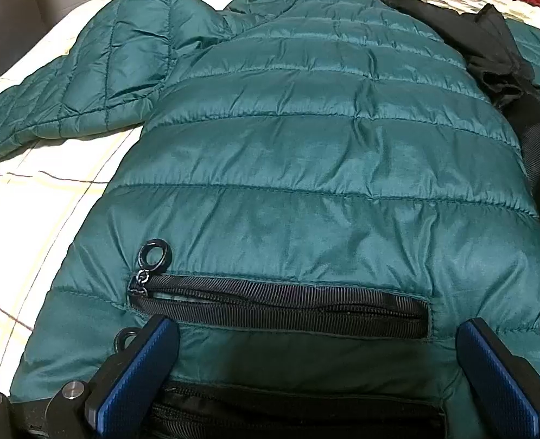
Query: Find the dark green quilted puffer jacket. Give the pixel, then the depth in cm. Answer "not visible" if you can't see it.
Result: (323, 158), 13.8 cm
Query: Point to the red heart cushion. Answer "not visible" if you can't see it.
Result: not visible
